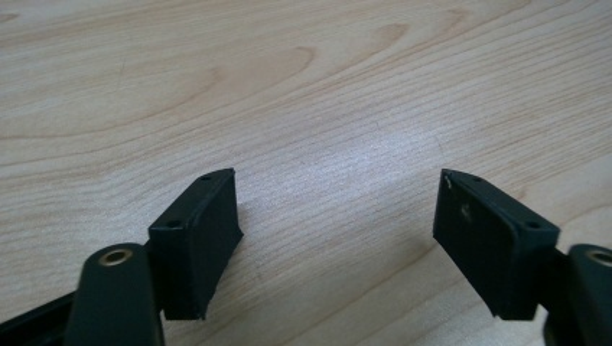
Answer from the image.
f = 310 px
estimated depth of the spot at x=526, y=43 = 0.156 m.
camera-to-spot at x=347, y=95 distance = 0.133 m.
the spot at x=592, y=123 distance to camera = 0.138 m.
camera range to the spot at x=488, y=264 = 0.072 m.
